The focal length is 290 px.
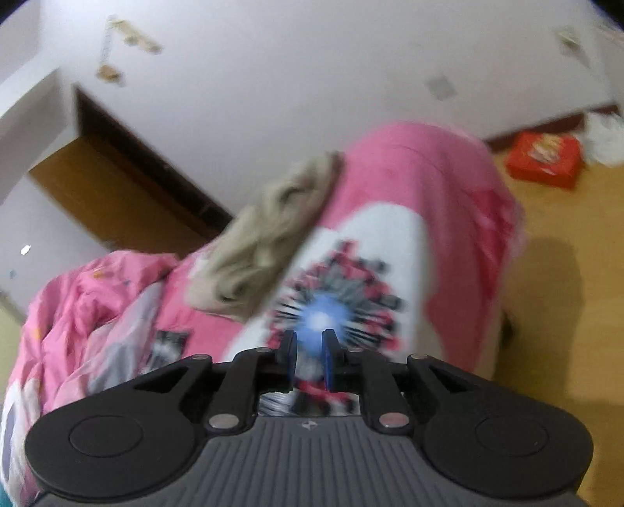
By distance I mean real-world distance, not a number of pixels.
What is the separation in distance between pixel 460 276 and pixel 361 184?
0.125 meters

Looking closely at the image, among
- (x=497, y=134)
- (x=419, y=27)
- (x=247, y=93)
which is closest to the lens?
(x=419, y=27)

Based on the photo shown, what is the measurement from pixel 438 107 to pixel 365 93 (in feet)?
0.894

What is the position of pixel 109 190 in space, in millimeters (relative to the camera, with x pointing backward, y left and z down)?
(-2033, 1741, -668)

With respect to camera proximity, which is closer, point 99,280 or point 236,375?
point 236,375

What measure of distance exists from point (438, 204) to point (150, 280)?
956 mm

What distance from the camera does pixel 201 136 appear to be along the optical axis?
1461 millimetres

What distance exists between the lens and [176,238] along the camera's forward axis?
7.792 ft

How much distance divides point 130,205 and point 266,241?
2473 millimetres

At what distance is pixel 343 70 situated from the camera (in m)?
0.873

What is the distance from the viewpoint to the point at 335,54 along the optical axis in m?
0.825

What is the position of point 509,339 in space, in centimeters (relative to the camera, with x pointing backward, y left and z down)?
(-48.9, -41.1, 14.9)

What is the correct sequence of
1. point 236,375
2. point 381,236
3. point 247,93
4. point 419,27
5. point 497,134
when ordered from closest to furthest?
point 236,375 → point 381,236 → point 419,27 → point 497,134 → point 247,93

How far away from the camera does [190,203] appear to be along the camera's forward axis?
2650mm

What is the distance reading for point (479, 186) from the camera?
10.11 inches

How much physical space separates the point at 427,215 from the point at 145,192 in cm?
272.3

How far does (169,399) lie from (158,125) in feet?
6.344

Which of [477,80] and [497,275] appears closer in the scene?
[497,275]

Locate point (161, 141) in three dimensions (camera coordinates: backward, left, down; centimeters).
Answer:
(-163.2, 99.1, -83.6)

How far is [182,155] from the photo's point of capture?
1.681m

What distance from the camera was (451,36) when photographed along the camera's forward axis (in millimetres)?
606

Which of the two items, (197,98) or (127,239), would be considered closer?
(197,98)

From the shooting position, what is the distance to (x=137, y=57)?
3.421ft
